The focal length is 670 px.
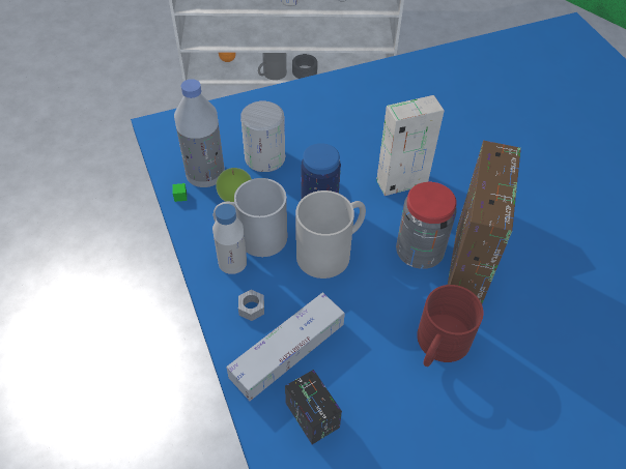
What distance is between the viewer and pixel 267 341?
95.9 centimetres

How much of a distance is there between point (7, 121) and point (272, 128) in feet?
5.55

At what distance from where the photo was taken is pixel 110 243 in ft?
6.95

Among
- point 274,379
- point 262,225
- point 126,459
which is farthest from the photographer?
point 126,459

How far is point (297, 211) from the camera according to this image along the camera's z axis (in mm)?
1007

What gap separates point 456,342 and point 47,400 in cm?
129.1

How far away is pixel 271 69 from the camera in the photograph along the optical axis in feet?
8.39

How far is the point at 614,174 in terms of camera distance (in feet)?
4.00

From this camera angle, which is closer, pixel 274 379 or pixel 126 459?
pixel 274 379

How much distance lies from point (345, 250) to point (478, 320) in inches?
8.94

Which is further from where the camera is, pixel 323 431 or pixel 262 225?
pixel 262 225

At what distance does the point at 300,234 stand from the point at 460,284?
0.829ft

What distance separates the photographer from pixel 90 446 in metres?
1.73

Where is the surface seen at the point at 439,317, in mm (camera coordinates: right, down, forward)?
(196, 128, 1025)

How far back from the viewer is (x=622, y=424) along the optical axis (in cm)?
92.7

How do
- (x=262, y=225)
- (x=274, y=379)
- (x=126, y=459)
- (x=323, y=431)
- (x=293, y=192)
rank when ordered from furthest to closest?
(x=126, y=459), (x=293, y=192), (x=262, y=225), (x=274, y=379), (x=323, y=431)

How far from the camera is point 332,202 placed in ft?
3.44

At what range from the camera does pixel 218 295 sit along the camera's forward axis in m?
1.05

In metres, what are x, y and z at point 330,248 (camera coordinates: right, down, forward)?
(0.026, 0.022, 1.008)

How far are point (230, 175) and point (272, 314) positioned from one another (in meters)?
0.25

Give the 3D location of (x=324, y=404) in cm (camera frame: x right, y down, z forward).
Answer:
(1.6, 22.4, 87.9)

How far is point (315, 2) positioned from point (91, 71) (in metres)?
0.92
